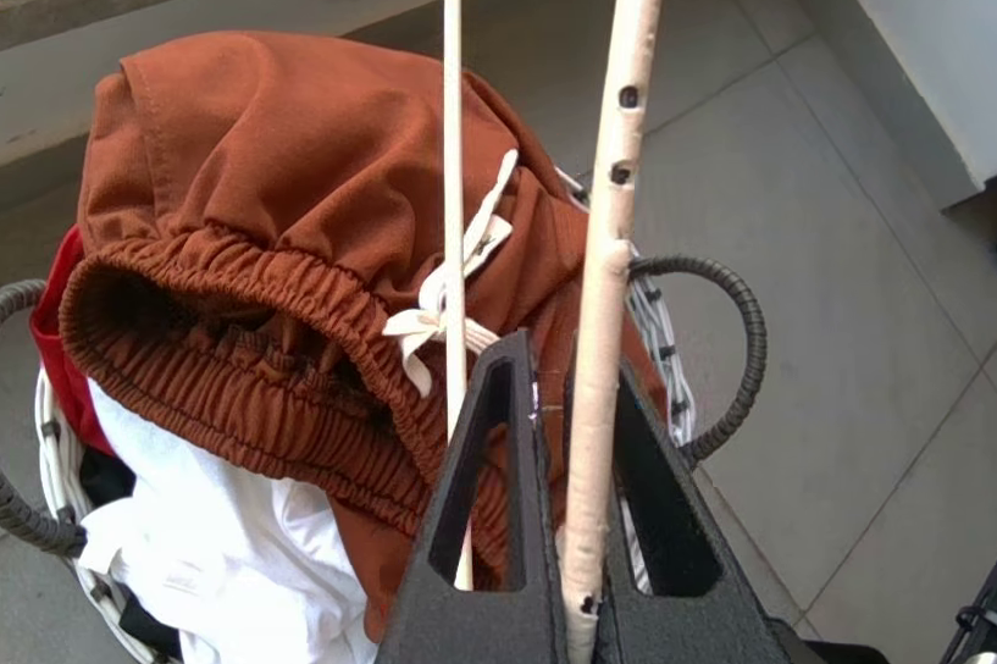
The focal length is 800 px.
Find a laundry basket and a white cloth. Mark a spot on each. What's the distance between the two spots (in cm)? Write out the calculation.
Laundry basket: at (46, 527), depth: about 34.0 cm
White cloth: at (220, 546), depth: about 34.2 cm
Difference across the image: about 7.4 cm
Depth difference = 34.2 - 34.0 = 0.2 cm
Distance = sqrt(difference across the image^2 + depth difference^2) = sqrt(7.4^2 + 0.2^2) = 7.4 cm
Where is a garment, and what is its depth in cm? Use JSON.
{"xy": [259, 210], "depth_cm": 30.4}
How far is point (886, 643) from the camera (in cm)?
104.4
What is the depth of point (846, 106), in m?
1.293
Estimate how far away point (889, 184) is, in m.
1.297
